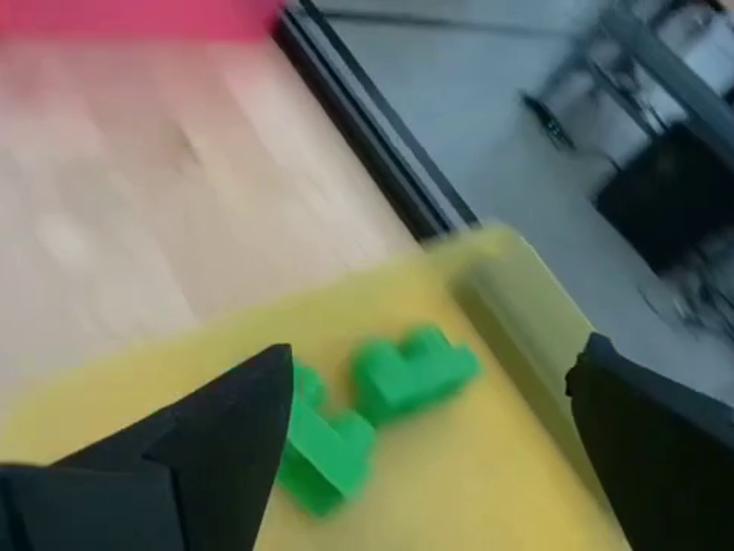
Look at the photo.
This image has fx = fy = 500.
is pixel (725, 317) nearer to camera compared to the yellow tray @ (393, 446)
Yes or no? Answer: No.
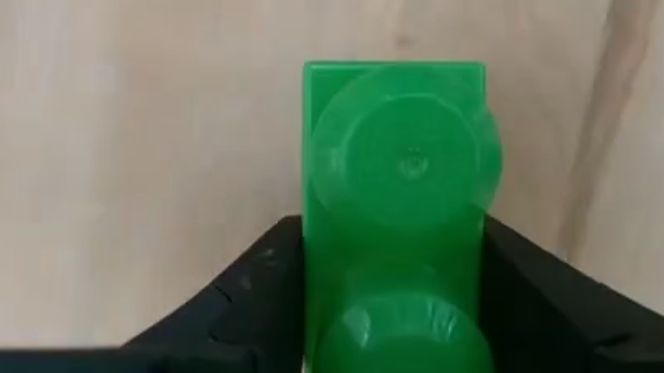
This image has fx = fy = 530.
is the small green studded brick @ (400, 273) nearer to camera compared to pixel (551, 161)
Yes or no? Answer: Yes.
